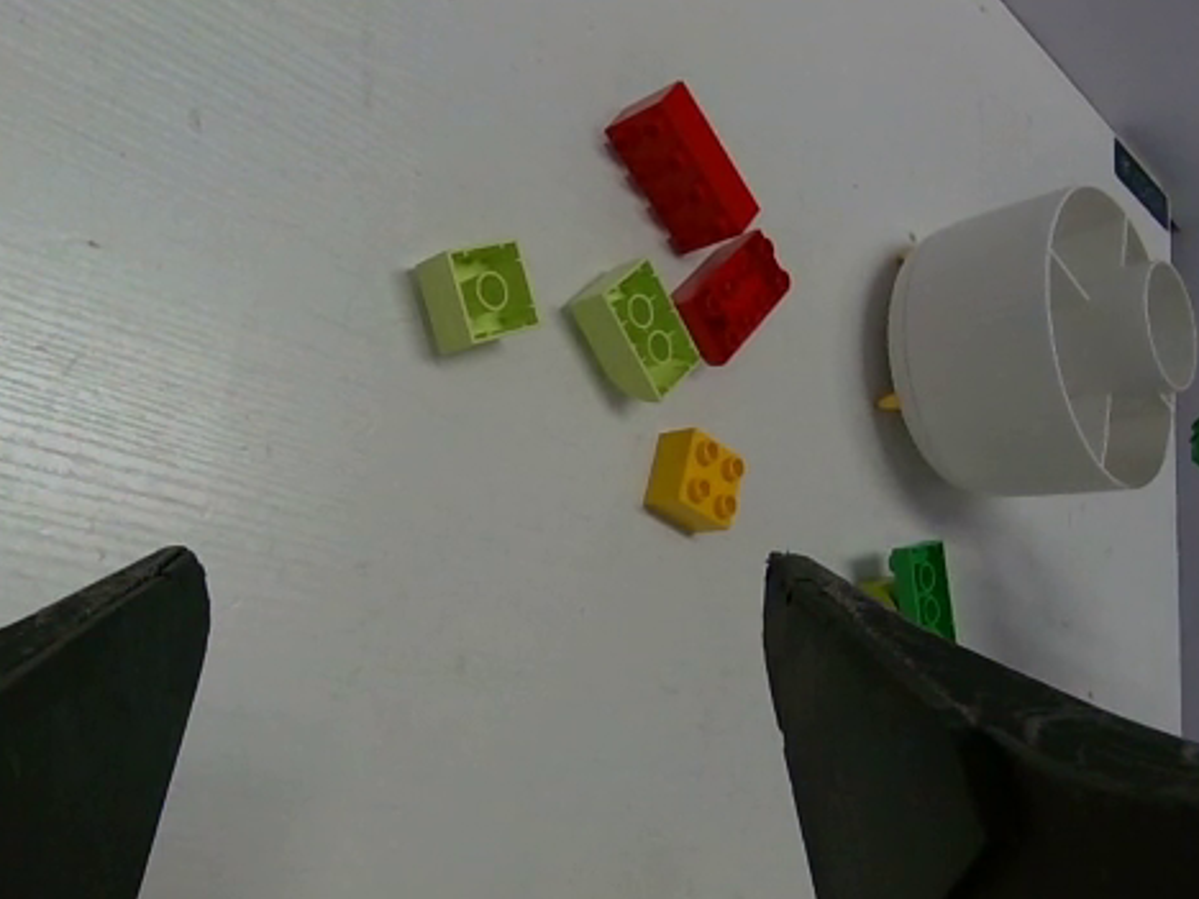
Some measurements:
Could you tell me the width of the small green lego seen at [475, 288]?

~3.7 cm

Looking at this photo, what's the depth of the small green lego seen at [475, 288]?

~33.2 cm

